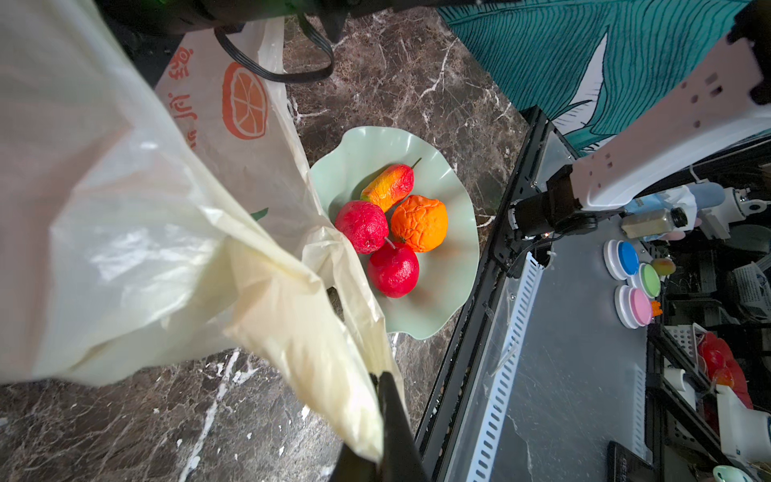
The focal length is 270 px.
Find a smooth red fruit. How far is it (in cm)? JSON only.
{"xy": [360, 221], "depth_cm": 27.9}
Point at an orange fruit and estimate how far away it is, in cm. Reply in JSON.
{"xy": [419, 221], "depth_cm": 31.1}
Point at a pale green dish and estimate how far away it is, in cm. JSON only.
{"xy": [373, 148], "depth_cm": 32.0}
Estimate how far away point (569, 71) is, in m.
0.553
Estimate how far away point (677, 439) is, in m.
0.600
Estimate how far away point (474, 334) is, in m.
0.392
